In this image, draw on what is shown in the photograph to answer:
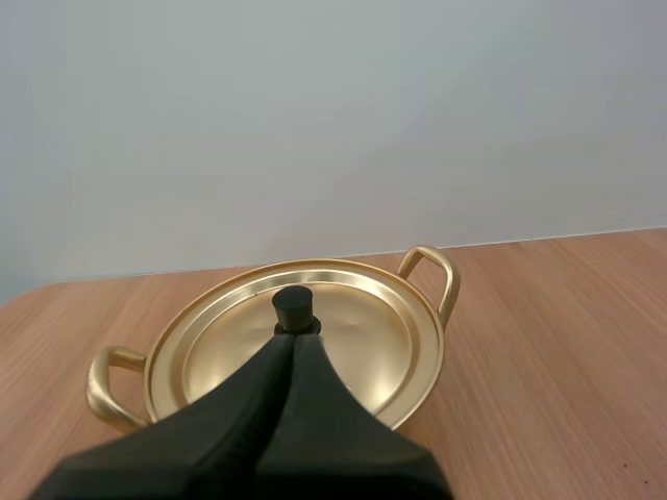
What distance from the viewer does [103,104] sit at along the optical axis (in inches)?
14.00

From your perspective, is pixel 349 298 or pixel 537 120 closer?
pixel 349 298

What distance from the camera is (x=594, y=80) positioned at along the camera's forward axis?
36.7 cm

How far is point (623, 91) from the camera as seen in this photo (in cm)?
37.2

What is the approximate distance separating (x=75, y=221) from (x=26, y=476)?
24.9 centimetres

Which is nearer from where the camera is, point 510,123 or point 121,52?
point 121,52

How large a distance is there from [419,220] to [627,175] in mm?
219

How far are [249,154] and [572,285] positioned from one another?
0.324 meters

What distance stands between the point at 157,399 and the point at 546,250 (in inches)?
15.26

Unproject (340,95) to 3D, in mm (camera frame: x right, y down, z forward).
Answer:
(-1, -138, 363)

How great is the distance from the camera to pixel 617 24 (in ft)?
1.132

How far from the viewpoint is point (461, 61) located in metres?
0.354

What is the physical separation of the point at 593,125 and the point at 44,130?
51.3cm

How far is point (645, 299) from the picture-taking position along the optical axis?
0.344 meters

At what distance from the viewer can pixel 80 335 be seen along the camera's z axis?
14.27 inches

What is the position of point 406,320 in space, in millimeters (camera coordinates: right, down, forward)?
(40, 43, 247)

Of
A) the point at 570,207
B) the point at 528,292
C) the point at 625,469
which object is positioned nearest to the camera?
the point at 625,469

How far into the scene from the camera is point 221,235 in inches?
16.90

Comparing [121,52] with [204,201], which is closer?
[121,52]

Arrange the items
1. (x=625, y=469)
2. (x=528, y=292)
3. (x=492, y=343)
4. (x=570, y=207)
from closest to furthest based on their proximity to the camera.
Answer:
(x=625, y=469)
(x=492, y=343)
(x=528, y=292)
(x=570, y=207)

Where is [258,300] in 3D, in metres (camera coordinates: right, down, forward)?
(-0.057, 0.036, 0.282)

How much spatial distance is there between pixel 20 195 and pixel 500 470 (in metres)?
0.473

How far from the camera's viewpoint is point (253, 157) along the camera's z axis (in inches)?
15.29
